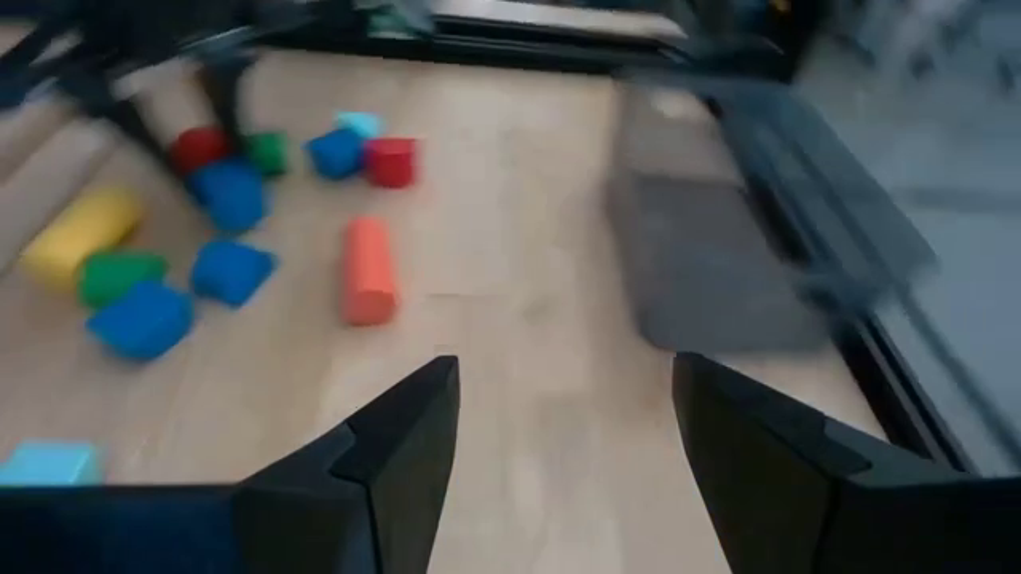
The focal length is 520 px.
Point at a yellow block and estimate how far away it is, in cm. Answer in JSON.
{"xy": [93, 224], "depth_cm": 28.7}
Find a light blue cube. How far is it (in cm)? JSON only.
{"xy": [362, 121], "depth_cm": 37.6}
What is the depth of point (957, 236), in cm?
195.1
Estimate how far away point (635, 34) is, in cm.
57.2
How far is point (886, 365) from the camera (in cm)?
29.0
